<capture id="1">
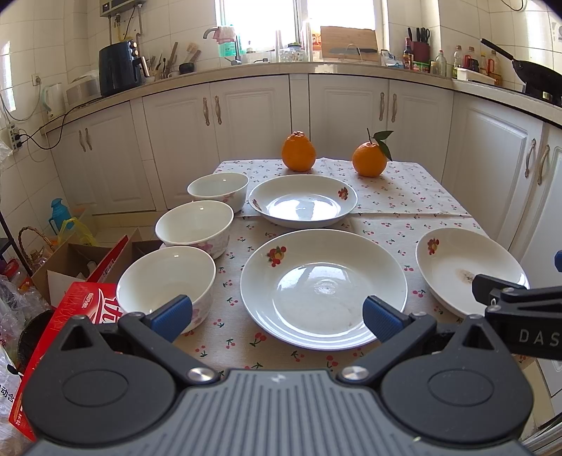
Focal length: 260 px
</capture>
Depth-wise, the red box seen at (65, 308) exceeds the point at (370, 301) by 32 centimetres.
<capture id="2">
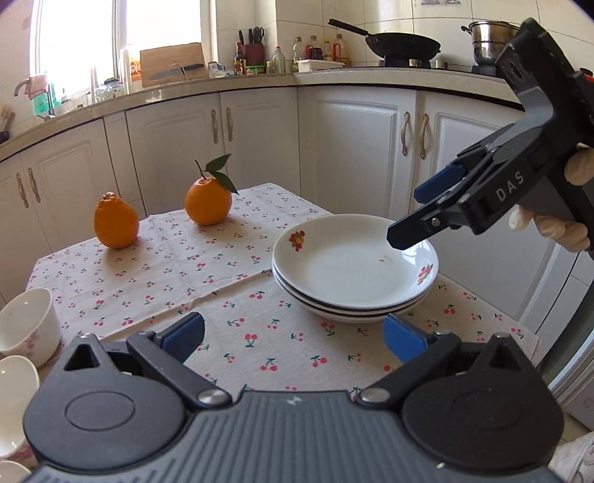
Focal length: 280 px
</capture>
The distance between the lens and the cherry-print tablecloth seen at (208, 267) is 36 centimetres.
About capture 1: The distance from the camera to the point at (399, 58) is 126 centimetres.
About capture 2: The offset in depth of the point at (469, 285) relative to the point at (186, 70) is -39 centimetres.
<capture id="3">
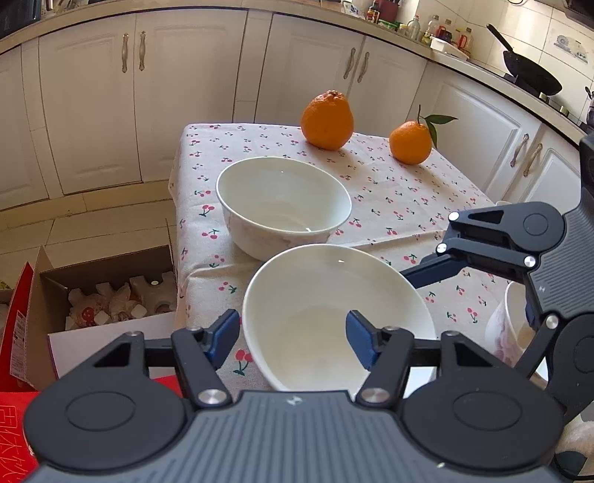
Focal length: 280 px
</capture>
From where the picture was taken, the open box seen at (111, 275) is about 53 centimetres away.
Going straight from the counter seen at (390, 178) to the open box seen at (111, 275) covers 60 centimetres.
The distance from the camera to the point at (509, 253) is 13 centimetres.
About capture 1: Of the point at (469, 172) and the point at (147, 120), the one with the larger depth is the point at (147, 120).
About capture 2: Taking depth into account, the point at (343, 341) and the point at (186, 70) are 150 centimetres apart.
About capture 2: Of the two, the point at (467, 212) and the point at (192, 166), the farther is the point at (192, 166).
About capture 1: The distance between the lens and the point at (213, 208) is 38 centimetres.
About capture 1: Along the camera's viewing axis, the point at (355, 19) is 122 centimetres out.
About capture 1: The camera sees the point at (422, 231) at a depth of 39 centimetres.
